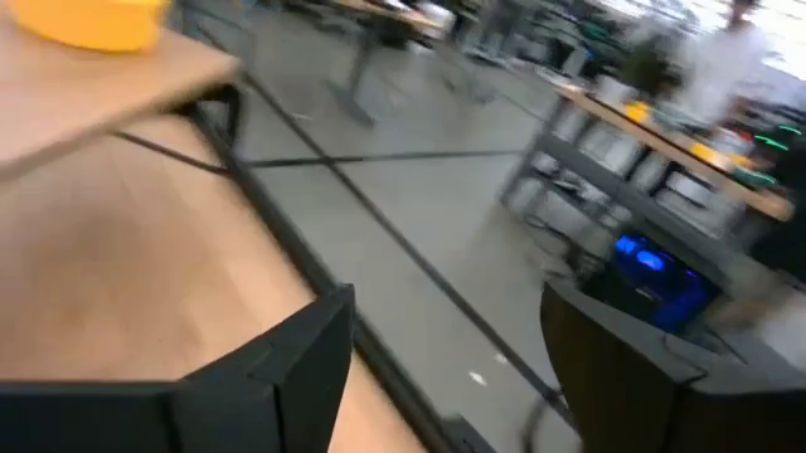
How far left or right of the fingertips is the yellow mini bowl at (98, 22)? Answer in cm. 25.7 centimetres to the left
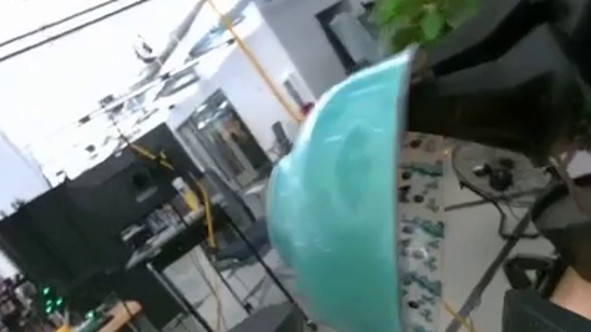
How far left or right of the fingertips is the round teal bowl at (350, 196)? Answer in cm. 1.1 centimetres to the left
